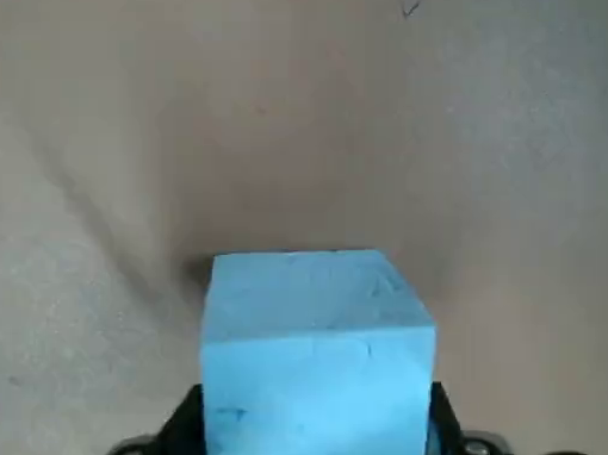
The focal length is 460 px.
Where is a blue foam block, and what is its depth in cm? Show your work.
Pixel: (320, 338)
Opposite edges: (203, 386), (431, 380)
Size in pixels = √((431 − 203)² + (386 − 380)²) = 228 px
True size ≈ 5.7 cm
Depth = focal length × true size / size in pixels = 460 × 5.7 / 228 = 11.5 cm
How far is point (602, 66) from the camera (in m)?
0.175
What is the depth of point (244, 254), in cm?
16.5
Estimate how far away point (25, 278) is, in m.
0.153
